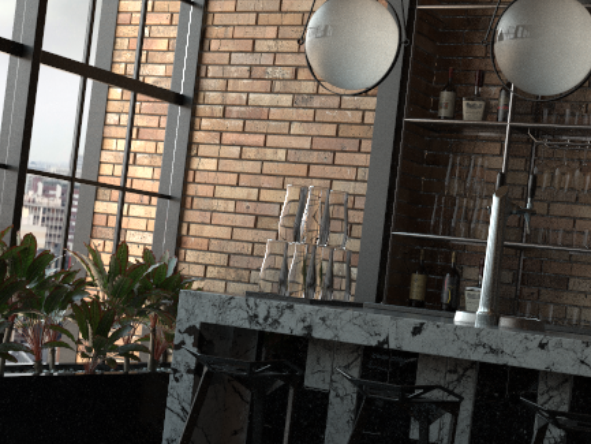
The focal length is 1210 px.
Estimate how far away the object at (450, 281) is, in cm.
602.2
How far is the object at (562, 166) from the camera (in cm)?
572.6
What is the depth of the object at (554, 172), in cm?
592.3
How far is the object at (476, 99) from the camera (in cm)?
604.7
